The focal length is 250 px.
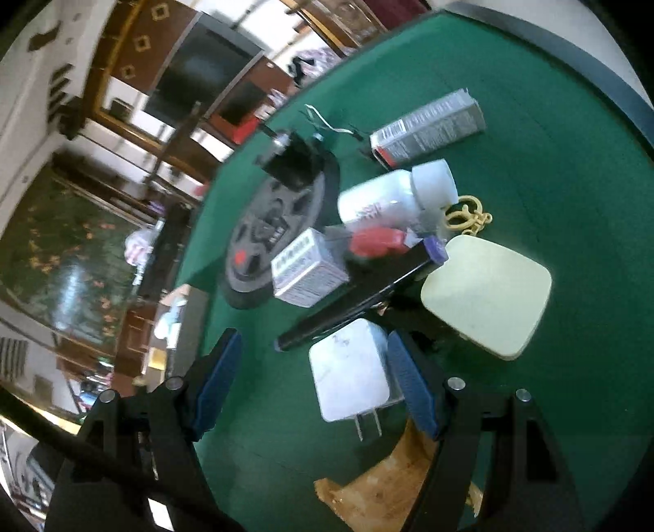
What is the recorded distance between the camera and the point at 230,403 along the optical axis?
8.18 inches

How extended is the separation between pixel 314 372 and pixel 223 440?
15.8 cm

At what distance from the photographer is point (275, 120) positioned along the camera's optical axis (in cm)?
48.9

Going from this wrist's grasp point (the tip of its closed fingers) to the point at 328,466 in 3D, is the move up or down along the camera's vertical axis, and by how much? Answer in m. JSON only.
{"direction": "down", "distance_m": 0.082}

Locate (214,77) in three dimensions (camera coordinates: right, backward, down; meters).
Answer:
(-0.803, -1.483, -1.554)

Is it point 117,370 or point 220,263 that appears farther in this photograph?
point 117,370

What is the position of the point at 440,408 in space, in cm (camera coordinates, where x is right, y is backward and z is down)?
(3.8, -6.1, 4.2)

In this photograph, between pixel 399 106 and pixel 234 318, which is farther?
pixel 234 318

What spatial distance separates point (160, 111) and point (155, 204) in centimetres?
138.1

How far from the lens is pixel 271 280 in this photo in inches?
9.22

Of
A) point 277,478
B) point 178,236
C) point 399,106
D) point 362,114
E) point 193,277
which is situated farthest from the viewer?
point 178,236

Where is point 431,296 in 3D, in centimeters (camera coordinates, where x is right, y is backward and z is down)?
(5.1, -10.1, 1.2)

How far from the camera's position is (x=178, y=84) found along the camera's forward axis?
57.99 inches

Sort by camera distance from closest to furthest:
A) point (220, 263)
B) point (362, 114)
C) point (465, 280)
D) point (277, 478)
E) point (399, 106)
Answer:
1. point (465, 280)
2. point (277, 478)
3. point (399, 106)
4. point (362, 114)
5. point (220, 263)

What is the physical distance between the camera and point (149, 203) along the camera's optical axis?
2.699 meters

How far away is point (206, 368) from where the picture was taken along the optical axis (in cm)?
7.9

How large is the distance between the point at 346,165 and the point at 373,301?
156 mm

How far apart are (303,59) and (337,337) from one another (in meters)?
1.720

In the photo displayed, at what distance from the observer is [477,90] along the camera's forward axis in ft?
0.457

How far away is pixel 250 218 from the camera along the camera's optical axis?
1.083ft

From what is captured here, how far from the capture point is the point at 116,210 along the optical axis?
239.7cm

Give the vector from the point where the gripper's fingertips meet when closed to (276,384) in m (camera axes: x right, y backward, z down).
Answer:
(-0.030, -0.048, 0.051)

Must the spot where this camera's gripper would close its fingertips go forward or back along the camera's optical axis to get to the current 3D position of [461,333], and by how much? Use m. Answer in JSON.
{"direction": "back", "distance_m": 0.043}

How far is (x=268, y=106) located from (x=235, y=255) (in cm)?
209.7

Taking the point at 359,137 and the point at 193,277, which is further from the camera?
the point at 193,277

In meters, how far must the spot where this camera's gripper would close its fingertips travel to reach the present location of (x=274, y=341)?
0.079

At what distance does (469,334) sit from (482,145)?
5.02 inches
